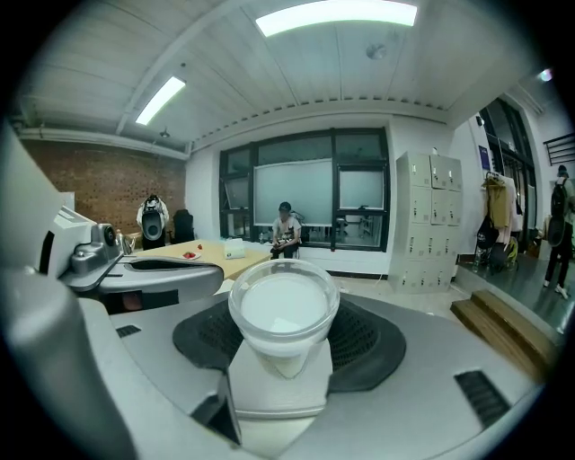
Q1. What is the distance between the camera and pixel (359, 202)?
[A] 1.0 meters [B] 2.1 meters
A1. [B]

Q2. Where along the depth axis is pixel (171, 161), counting from the camera?
[A] 4.1 meters [B] 11.3 meters [C] 6.8 meters [D] 2.5 meters
A2. [D]

Q3. I'd like the distance from the camera to pixel (246, 225).
[A] 11.9 meters [B] 5.9 meters [C] 2.9 meters
A3. [C]

